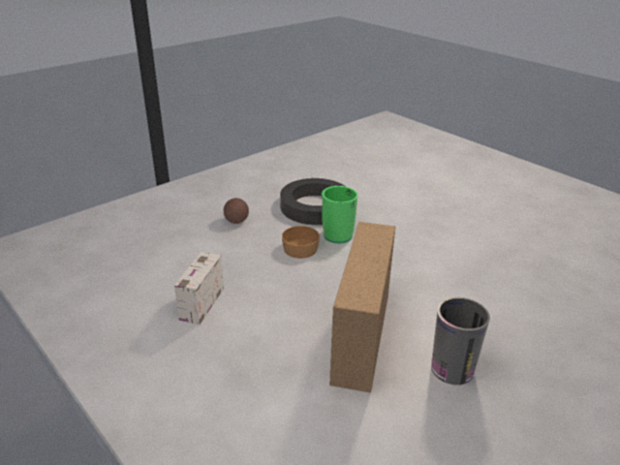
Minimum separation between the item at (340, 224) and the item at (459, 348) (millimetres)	243
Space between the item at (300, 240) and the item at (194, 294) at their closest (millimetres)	111
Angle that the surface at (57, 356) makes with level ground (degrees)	0
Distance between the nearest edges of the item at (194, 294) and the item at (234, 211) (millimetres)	145
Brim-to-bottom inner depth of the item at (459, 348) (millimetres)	77
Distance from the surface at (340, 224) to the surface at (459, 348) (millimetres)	293
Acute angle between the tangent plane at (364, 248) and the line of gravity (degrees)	90
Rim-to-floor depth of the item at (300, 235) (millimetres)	21
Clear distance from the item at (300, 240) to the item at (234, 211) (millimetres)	78
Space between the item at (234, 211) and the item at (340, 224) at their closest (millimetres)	116
